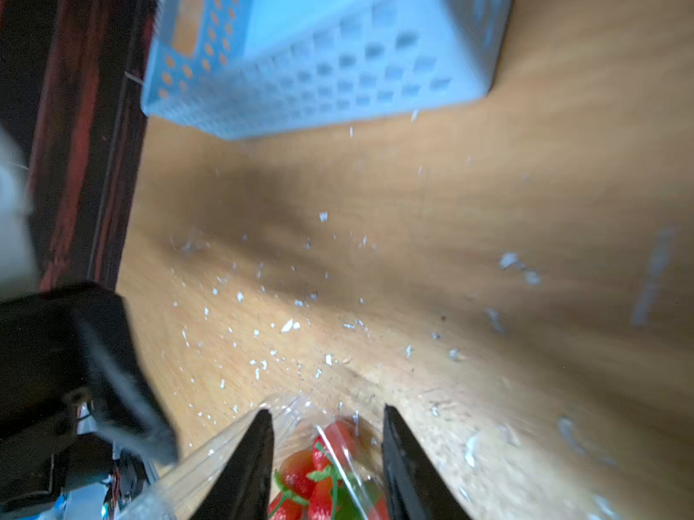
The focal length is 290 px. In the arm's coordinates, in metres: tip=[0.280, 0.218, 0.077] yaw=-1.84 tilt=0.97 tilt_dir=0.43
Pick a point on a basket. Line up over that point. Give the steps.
Basket: pixel (325, 81)
Spot straight below the gripper: (416, 391)
Gap right in the picture ~ -0.021 m
Gap up in the picture ~ 0.154 m
Picture right, in the arm's axes = (cos(yaw), sin(yaw)) = (cos(-1.84), sin(-1.84)) = (-0.266, -0.964)
Picture up, in the arm's axes = (-sin(yaw), cos(yaw)) = (0.964, -0.266)
Move = gap right * picture right + gap up * picture up = -0.021 * (-0.266, -0.964) + 0.154 * (0.964, -0.266) = (0.154, -0.021) m
Goal = tip + move = (0.280, 0.218) + (0.154, -0.021) = (0.434, 0.197) m
Length of the move = sqrt(0.154**2 + (-0.021)**2) = 0.155 m
Lined up before moving (within 0.02 m)? 0.155 >= 0.02, so no
